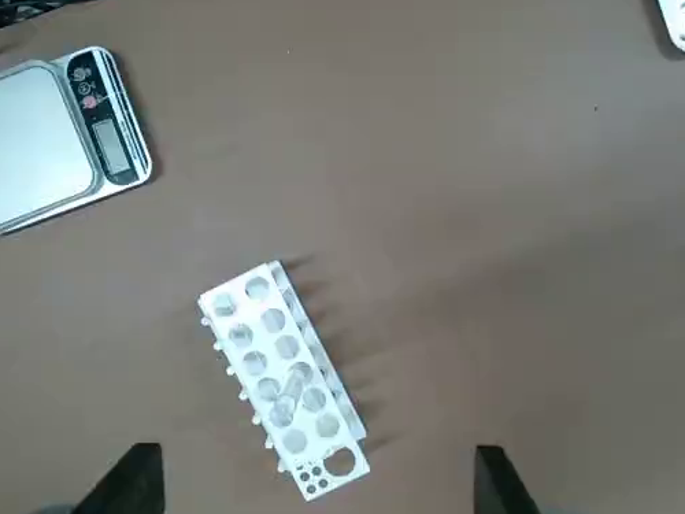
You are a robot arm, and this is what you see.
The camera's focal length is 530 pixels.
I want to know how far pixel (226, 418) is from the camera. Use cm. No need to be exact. Approx. 59 centimeters
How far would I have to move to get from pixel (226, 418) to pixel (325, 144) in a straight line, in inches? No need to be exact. Approx. 13 inches
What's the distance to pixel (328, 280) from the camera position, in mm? Approx. 585 millimeters
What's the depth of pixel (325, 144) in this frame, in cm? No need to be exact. Approx. 58 centimeters
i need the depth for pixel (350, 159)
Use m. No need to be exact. Approx. 0.58 meters
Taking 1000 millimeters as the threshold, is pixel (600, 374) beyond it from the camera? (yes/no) No
